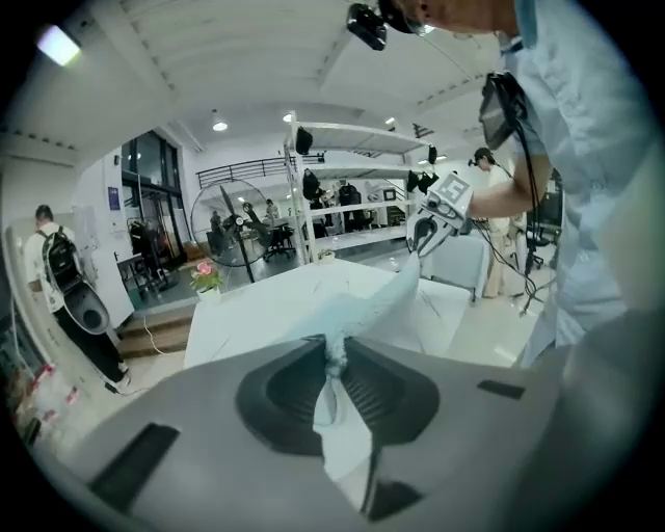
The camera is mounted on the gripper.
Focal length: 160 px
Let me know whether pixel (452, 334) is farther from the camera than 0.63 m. no
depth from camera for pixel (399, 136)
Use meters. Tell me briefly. Seen from the camera, pixel (399, 136) lies at a depth of 1.52 m.
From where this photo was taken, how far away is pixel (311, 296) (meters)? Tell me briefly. The camera is separated from pixel (311, 296) by 0.50 m.
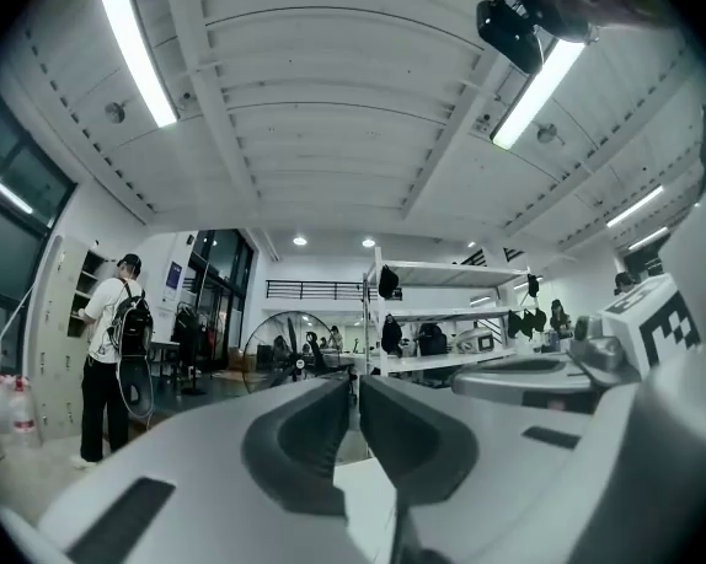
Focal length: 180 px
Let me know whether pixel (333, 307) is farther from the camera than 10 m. no
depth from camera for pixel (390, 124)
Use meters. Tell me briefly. Seen from the camera, pixel (390, 124) lies at a depth of 1.30 m.
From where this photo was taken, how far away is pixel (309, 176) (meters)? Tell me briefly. The camera is separated from pixel (309, 176) by 1.84 m.
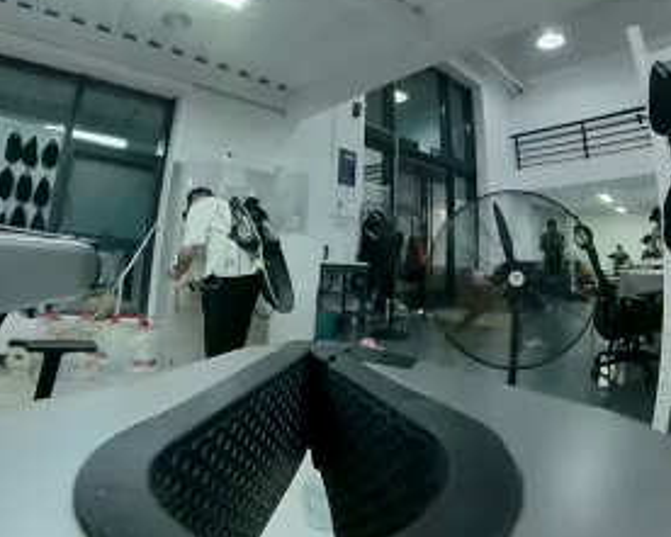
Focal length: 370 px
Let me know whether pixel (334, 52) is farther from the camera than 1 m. yes
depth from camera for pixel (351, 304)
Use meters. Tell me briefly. Seen from the camera, pixel (351, 304) lies at a depth of 4.52 m.
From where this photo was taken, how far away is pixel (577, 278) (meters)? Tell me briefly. The camera is separated from pixel (577, 278) by 1.49 m.
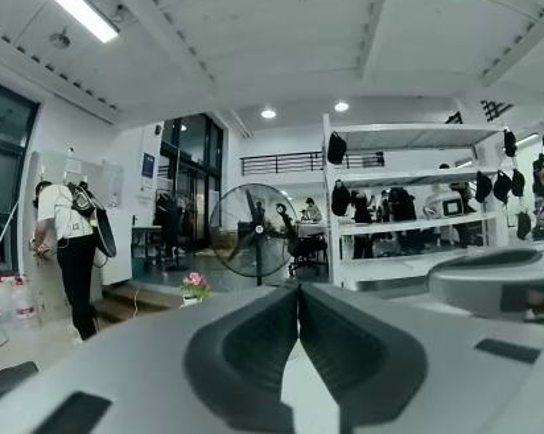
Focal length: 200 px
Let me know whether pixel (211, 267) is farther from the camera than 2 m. yes
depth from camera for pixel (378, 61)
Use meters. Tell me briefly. Seen from the camera, pixel (378, 61) lies at a depth of 1.67 m.
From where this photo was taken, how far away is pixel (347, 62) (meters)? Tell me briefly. The camera is separated from pixel (347, 62) by 1.77 m.
